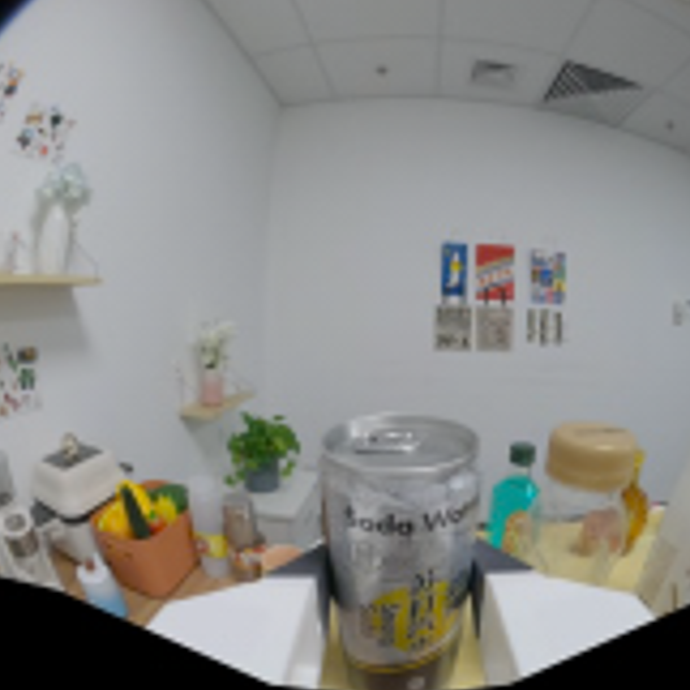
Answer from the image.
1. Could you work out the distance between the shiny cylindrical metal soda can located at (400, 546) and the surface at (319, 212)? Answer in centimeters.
203.1 centimeters
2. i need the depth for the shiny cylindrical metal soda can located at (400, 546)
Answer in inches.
3.5 inches
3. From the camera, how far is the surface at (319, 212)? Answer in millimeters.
1958 millimeters
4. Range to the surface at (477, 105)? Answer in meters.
1.758 meters
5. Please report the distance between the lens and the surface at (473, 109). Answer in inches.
69.5 inches
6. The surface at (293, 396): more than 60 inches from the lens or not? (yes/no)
Yes
